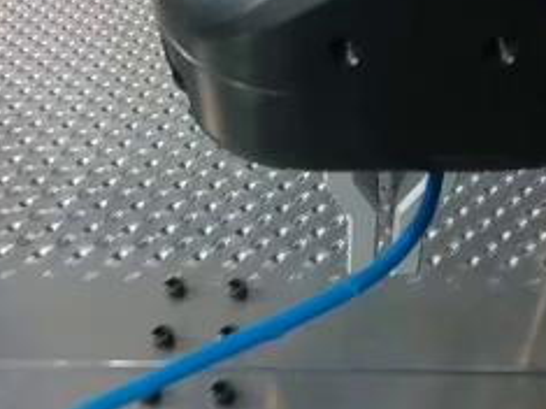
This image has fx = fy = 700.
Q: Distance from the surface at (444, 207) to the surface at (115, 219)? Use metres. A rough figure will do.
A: 0.18 metres
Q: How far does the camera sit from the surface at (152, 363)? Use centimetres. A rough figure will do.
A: 31 centimetres
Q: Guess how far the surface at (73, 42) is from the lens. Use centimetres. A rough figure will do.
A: 55 centimetres
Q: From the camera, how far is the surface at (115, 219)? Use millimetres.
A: 392 millimetres
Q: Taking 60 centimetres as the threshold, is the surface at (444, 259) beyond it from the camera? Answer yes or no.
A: no
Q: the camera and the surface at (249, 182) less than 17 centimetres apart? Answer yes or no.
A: no
